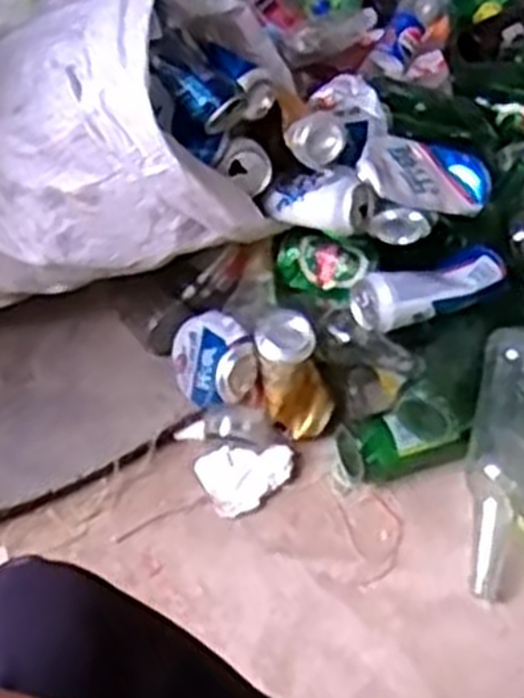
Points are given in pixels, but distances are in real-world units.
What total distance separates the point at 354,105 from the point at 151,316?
33.7 cm

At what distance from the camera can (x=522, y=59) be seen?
1.623 metres

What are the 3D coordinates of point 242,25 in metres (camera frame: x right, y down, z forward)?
(-0.021, -0.361, 1.119)

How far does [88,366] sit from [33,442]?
0.145 metres

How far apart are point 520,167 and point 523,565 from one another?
482 mm

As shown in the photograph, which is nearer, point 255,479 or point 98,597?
point 98,597

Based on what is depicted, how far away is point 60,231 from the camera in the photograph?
3.395 ft

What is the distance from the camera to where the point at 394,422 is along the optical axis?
1077 mm

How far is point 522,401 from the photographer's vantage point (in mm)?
1103

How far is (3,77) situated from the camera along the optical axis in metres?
1.004

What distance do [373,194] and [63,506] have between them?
45.2 cm

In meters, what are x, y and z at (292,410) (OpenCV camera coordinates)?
(0.031, 0.065, 1.129)

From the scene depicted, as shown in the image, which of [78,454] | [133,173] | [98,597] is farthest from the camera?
[78,454]

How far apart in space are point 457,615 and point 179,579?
0.854 feet

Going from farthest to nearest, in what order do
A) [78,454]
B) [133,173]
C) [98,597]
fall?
[78,454] > [133,173] > [98,597]

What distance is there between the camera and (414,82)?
1.597 metres

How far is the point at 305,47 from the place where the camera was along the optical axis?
5.204ft

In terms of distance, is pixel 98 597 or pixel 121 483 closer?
pixel 98 597

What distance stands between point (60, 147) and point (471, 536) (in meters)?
0.554

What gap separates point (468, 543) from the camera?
3.462ft

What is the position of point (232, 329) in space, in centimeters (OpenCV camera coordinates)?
(-3.2, -2.1, 109.2)

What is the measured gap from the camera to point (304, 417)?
1127 mm
